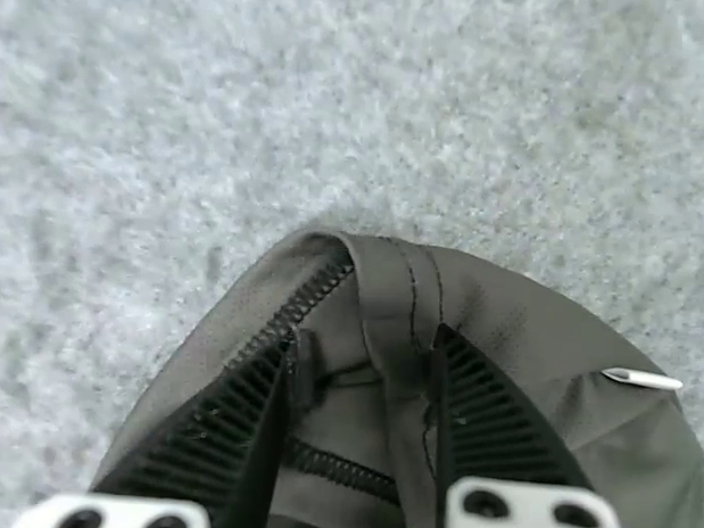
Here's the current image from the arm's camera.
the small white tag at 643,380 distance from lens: 139 mm
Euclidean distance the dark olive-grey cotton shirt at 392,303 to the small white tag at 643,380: 72 mm
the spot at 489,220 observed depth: 127 mm
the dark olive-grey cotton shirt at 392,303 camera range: 122 mm
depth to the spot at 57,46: 103 mm
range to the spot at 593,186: 129 mm
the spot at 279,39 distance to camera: 109 mm
